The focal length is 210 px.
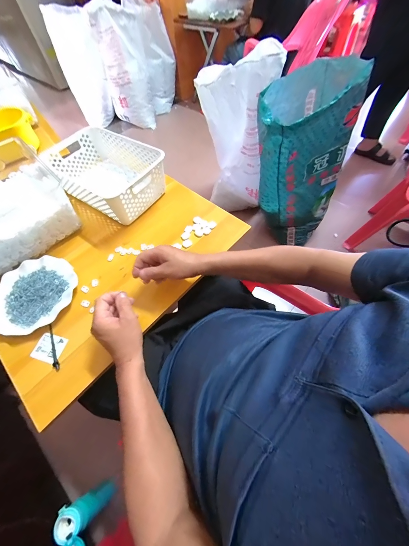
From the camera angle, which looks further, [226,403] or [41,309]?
[41,309]

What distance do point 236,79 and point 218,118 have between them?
202 mm

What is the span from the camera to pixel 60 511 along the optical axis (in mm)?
518

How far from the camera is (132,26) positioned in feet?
4.831

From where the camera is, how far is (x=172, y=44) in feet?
5.374

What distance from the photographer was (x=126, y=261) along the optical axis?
1.705 ft

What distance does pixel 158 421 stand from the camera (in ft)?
1.054

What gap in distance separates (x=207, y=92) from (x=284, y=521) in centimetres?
114.4

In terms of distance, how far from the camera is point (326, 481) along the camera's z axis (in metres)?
0.145

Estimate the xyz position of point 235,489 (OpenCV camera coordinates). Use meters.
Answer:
(0.026, 0.179, 0.175)

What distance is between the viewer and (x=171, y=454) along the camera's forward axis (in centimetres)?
30.2

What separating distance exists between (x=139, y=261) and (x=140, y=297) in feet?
0.367

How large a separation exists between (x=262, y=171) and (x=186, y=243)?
0.509 metres

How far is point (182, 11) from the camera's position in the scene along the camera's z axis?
1485mm

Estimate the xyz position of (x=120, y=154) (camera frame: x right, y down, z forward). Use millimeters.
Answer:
(-265, -372, 667)

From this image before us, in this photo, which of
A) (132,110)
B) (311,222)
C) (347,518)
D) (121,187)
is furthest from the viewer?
(132,110)

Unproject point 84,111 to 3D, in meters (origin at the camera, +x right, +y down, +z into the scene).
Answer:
(-1.006, -1.357, 1.784)

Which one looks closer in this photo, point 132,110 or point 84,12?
point 84,12

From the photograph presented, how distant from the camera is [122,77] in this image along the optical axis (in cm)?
148.1

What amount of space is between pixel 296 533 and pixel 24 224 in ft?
2.064

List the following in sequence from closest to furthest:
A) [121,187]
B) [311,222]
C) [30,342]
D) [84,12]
[30,342] → [121,187] → [311,222] → [84,12]

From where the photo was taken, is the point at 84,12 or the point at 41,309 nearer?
the point at 41,309

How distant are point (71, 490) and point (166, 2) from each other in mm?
2736
